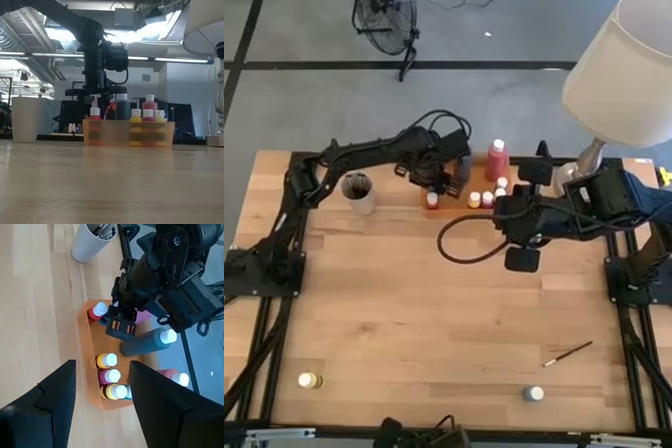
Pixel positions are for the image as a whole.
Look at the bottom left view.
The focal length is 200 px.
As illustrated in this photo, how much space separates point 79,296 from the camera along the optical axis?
533 millimetres

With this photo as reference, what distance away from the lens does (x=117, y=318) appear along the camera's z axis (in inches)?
15.17

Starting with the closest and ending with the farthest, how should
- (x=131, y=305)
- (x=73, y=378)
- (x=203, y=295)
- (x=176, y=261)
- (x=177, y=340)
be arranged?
(x=73, y=378), (x=176, y=261), (x=203, y=295), (x=131, y=305), (x=177, y=340)

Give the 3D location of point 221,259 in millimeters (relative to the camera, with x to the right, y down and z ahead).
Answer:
(1379, -975, 2734)

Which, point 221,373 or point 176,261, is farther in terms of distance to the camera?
point 221,373

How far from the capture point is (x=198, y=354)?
6.774ft

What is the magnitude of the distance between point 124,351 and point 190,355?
1.621m

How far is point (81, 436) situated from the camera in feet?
1.489

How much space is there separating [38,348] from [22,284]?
0.159 meters

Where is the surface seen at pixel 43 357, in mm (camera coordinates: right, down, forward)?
(-157, 49, 447)

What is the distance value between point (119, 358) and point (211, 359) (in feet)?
6.125

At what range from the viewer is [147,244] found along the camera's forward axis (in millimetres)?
293

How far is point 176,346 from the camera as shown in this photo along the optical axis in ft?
6.351

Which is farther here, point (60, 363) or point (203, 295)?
point (60, 363)

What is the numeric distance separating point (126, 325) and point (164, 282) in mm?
108

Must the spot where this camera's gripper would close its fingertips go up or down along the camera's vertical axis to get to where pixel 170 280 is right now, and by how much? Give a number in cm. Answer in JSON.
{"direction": "up", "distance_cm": 9.3}

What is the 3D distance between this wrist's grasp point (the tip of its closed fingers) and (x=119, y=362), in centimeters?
44.6

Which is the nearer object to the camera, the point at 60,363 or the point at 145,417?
the point at 145,417

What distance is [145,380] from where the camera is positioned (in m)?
0.085

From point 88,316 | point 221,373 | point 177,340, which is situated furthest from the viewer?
point 221,373

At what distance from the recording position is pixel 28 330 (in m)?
0.441

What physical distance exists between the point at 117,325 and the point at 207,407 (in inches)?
12.76

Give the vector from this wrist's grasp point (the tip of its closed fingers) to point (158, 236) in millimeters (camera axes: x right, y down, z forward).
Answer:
(63, -147, 162)

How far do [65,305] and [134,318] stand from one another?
0.640 ft

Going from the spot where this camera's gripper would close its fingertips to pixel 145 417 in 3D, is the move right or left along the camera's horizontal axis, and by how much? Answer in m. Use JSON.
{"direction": "right", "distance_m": 0.018}

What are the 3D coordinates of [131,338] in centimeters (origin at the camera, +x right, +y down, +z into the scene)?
(3.5, 0.5, 39.4)

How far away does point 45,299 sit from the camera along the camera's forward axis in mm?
480
